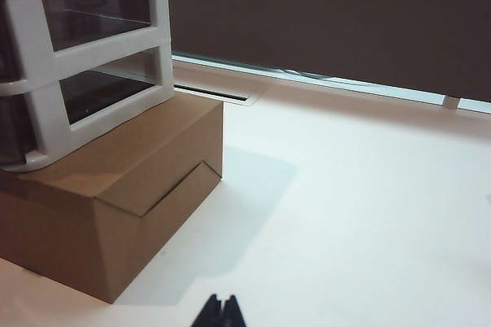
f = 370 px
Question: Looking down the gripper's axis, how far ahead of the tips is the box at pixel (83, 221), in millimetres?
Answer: 107 millimetres

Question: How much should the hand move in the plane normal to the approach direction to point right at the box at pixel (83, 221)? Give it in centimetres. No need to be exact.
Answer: 10 centimetres left, 6 centimetres down

